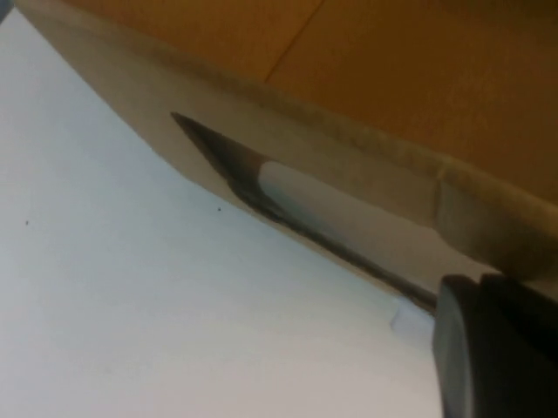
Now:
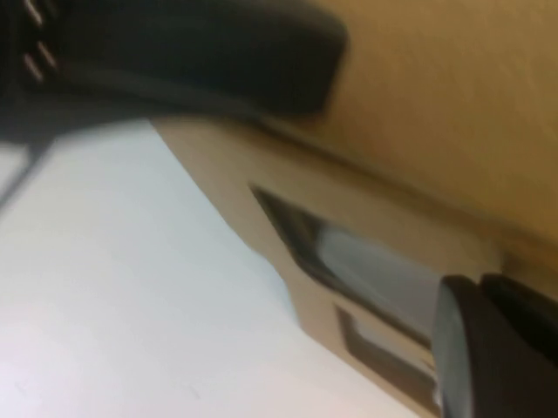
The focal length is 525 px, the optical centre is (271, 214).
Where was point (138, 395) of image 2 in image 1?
[155, 217]
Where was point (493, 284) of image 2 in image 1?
on the gripper
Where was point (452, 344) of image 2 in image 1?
on the gripper
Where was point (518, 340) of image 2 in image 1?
on the gripper
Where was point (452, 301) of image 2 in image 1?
on the gripper
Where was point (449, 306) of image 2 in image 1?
on the gripper
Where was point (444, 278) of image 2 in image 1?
on the gripper
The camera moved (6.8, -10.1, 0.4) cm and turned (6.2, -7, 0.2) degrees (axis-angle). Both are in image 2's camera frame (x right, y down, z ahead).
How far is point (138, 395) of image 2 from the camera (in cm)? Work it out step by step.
In image 1: (155, 217)
Lens distortion: small
With the camera's turn undone = (155, 217) rotated by (-6.2, 7, -0.2) degrees = (220, 274)
Parallax in y = 274 - 395 = -121 px
Pixels from centre = 274 - 214 = 60 px
Depth = (focal length * move down - pixels from centre * move ahead) / parallax = (525 * (-10.1) - 60 * 0.4) / (-121) = (-5302.5 - 24) / (-121) = -5326.5 / (-121) = 44.0 cm
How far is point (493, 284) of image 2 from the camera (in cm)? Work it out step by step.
In image 1: it moves with the camera, so can't triangulate
Estimated depth: about 10.5 cm
